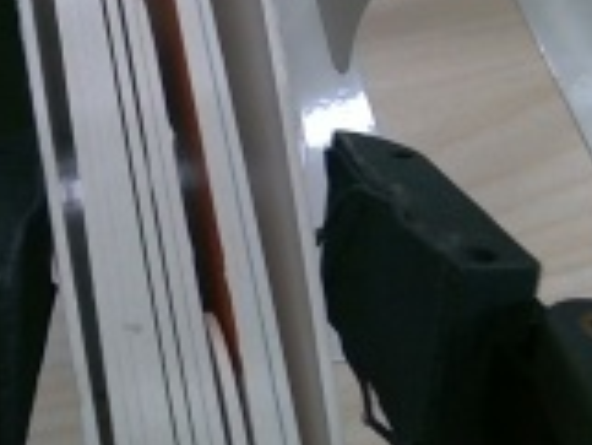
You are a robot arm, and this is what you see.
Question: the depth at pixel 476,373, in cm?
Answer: about 9 cm

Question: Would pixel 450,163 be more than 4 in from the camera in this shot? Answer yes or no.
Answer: yes

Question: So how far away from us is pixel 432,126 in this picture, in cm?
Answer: about 23 cm

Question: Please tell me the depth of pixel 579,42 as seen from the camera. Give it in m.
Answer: about 0.25 m

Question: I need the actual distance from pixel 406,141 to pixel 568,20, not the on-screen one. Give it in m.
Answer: about 0.06 m

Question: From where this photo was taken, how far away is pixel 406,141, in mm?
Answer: about 226 mm

